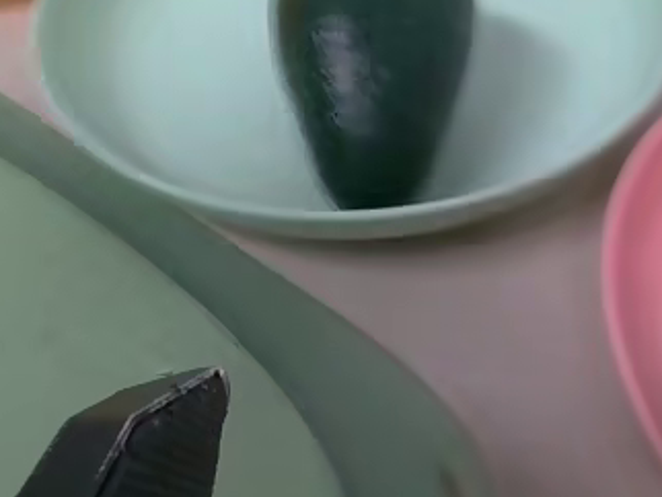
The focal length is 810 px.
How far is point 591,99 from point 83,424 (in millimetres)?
200

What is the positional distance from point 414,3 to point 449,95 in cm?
2.4

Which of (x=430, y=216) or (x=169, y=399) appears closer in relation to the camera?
(x=169, y=399)

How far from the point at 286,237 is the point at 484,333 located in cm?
6.1

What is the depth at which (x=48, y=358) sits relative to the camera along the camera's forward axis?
20.5 centimetres

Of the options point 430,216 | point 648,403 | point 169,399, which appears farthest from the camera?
point 430,216

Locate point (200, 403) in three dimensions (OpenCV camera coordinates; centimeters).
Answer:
(-1.5, 1.8, 9.3)

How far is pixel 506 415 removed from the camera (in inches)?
7.06

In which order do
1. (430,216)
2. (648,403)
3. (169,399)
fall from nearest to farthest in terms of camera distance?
(169,399), (648,403), (430,216)

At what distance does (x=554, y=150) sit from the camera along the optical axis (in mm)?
227

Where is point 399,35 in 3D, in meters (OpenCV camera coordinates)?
(0.017, -0.052, 0.206)

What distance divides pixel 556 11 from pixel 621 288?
0.420 ft

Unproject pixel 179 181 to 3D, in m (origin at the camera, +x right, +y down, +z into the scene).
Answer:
(-0.042, -0.018, 0.237)

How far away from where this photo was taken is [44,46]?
25.4cm

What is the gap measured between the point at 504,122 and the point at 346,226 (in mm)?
67

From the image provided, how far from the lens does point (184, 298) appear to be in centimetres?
21.3

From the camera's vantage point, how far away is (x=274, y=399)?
0.624ft

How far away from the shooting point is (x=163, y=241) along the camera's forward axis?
227mm

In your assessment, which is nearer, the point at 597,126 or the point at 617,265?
the point at 617,265

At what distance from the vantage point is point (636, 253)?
0.19 meters

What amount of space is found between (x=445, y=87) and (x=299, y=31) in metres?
0.04

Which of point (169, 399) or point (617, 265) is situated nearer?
point (169, 399)

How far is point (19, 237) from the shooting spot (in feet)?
0.76
